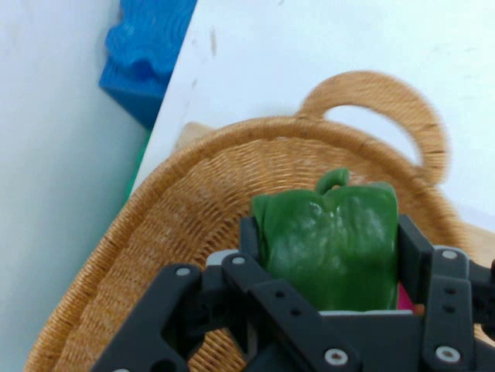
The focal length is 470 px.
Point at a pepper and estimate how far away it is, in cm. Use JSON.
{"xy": [329, 243], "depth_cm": 17.0}
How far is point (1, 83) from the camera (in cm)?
47.8
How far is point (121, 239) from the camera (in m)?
0.358
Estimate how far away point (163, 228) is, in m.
0.390
